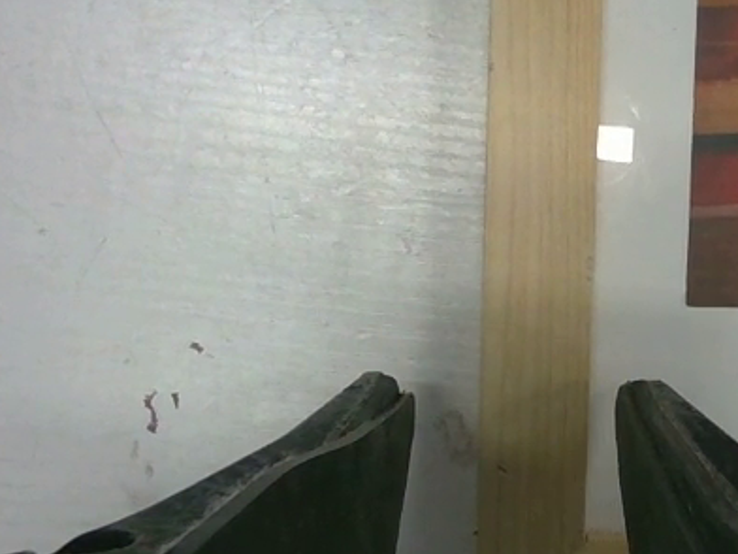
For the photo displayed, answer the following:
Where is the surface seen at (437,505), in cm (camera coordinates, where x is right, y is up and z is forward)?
(1.5, -4.8, 17.1)

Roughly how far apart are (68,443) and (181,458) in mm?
23

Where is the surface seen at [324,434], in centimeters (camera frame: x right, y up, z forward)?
(-0.6, -2.2, 11.5)

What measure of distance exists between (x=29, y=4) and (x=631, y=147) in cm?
12.5

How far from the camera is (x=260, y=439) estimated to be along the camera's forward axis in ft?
0.576

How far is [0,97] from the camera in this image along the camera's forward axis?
0.181 m

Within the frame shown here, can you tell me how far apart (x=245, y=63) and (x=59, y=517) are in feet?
0.331

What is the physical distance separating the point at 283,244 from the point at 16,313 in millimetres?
56

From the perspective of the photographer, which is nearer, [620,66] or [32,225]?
[620,66]

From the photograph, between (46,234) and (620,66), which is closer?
(620,66)

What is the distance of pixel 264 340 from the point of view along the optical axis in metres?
0.175

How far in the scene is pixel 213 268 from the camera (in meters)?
0.176

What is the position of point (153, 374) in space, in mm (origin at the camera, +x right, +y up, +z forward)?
(-43, -20, 178)

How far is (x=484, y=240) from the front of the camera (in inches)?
6.47

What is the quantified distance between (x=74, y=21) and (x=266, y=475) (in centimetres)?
12.0

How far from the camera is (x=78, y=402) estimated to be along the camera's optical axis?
0.180 m

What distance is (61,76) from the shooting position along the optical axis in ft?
0.590

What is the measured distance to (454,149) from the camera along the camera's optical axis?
0.169 metres

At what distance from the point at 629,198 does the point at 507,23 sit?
0.139ft

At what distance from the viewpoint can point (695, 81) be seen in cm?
15.6
